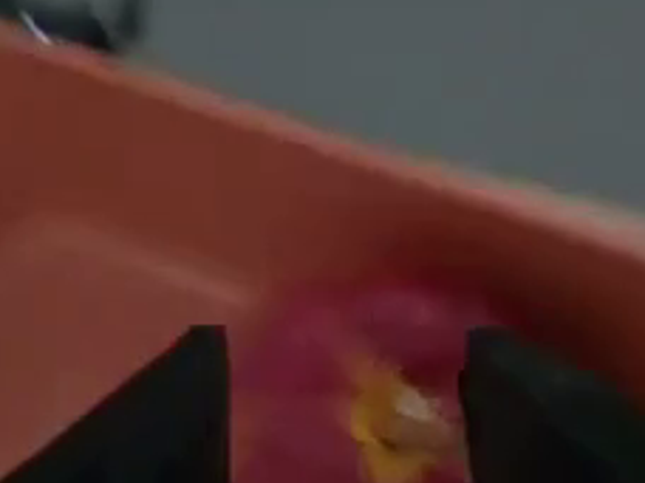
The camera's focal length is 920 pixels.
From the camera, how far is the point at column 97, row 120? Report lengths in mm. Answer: 207
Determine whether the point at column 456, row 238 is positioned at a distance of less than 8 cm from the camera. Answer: No
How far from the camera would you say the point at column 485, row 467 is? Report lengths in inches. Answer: 3.9
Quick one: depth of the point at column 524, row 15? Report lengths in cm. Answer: 127.1
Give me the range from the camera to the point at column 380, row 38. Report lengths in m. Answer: 1.265
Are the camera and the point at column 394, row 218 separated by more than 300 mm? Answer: No
